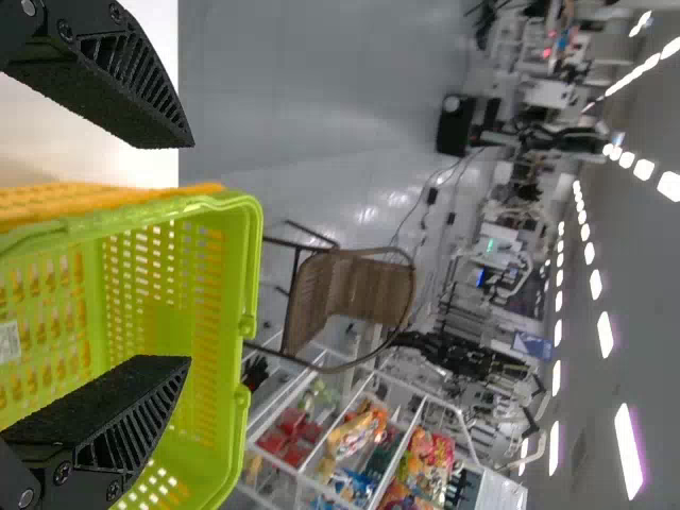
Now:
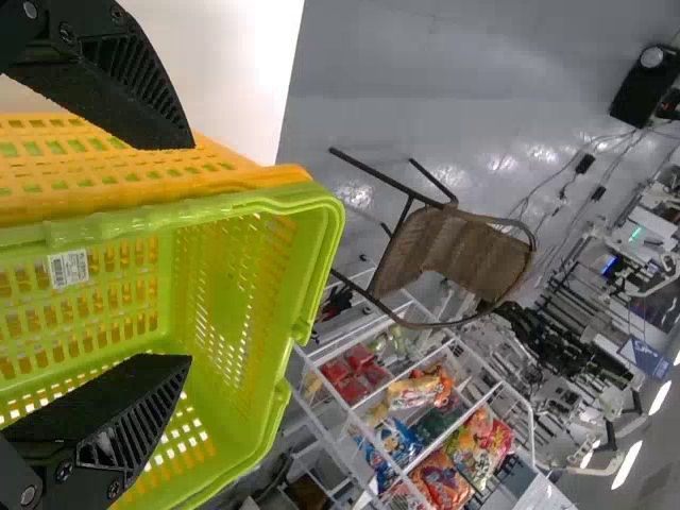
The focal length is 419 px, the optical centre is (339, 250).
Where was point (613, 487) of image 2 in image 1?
[551, 472]
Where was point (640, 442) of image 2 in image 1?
[557, 421]
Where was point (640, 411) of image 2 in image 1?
[544, 390]
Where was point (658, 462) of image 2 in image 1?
[574, 433]
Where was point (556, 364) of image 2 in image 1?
[467, 374]
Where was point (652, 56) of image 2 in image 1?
[451, 103]
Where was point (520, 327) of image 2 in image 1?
[428, 352]
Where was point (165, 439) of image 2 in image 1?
[135, 495]
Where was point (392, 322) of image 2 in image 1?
[313, 375]
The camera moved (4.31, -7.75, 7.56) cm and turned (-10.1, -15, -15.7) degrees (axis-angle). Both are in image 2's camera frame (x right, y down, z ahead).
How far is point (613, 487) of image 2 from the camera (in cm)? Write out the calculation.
Same point in image 1: (551, 472)
Lens distortion: small
Without the rotation = (551, 472) rotated by (10.1, 15, 15.7) degrees = (614, 478)
Parallax in y = 478 - 487 = -9 px, too small to triangulate
Depth ~ 634.3 cm
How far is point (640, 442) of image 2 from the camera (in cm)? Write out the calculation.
Same point in image 1: (557, 421)
Lens distortion: small
Without the rotation = (557, 421) rotated by (10.1, 15, 15.7) degrees = (642, 434)
Parallax in y = 434 - 442 = -8 px, too small to triangulate
Depth ~ 683.3 cm
